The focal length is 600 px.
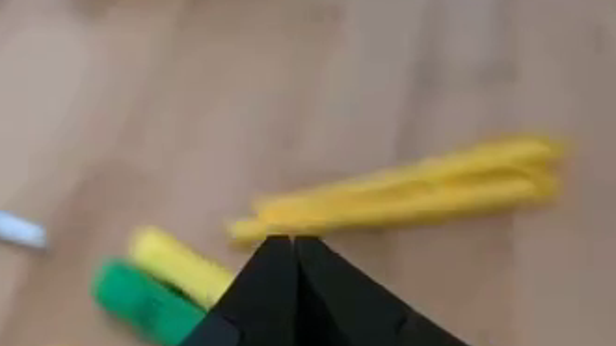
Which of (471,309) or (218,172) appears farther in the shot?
(218,172)

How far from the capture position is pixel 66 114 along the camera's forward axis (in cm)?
29.7

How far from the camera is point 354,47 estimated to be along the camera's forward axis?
33.3cm

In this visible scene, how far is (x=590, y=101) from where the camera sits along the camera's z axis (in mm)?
310

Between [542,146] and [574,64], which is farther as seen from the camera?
[574,64]

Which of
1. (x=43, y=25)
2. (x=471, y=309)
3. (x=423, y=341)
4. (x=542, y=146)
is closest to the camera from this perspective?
(x=423, y=341)

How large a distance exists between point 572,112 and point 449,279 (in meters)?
0.118

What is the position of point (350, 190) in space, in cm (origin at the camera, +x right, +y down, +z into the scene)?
(1.7, 0.7, 25.6)

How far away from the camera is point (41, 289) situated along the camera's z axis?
23.4 centimetres

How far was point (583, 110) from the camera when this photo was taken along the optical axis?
0.305 m

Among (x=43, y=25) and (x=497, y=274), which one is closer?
(x=497, y=274)

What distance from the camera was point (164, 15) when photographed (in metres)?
0.349

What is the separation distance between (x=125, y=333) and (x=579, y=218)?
0.625 ft

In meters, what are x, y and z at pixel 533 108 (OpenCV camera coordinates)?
(0.108, -0.031, 0.305)

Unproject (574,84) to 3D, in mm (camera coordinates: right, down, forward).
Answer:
(132, -45, 318)

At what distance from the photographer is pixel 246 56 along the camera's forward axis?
326mm

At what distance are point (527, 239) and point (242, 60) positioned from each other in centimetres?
16.6

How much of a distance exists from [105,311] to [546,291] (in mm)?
170

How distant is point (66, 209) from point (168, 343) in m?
0.088

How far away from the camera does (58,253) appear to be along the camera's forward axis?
244mm

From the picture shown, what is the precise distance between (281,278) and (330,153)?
0.652 feet

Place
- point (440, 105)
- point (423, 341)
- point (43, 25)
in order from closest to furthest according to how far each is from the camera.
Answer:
point (423, 341)
point (440, 105)
point (43, 25)

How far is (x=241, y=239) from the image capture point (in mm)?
248
